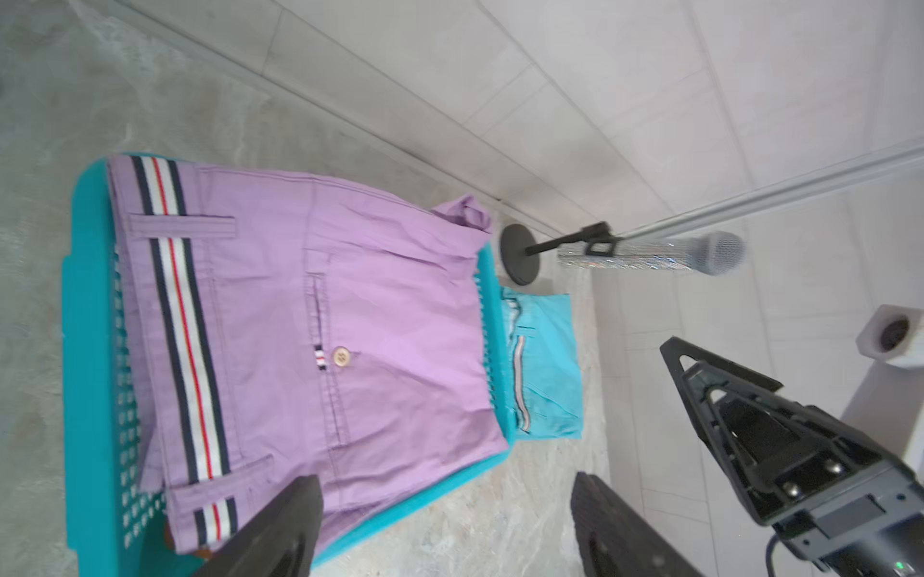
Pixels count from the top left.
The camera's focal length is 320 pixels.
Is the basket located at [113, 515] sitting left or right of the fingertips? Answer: I'd say left.
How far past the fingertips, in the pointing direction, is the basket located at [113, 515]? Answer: Roughly 36 millimetres.
